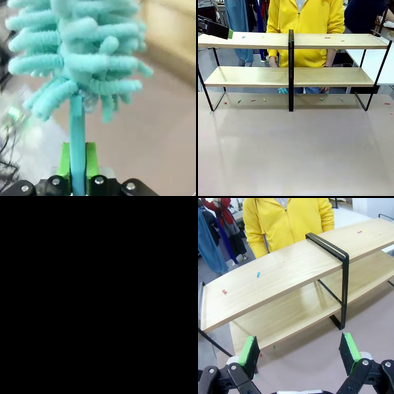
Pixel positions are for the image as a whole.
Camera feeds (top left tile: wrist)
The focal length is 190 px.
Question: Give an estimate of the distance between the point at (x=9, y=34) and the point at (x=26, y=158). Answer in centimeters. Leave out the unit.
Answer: 272.7

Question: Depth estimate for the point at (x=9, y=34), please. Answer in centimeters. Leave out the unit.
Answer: 293.1

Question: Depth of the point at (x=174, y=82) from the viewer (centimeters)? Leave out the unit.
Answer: 70.0

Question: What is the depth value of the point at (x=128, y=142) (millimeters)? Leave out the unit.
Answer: 652

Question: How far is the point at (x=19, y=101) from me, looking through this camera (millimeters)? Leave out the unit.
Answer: 1110

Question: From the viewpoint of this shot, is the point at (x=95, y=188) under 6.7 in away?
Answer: yes

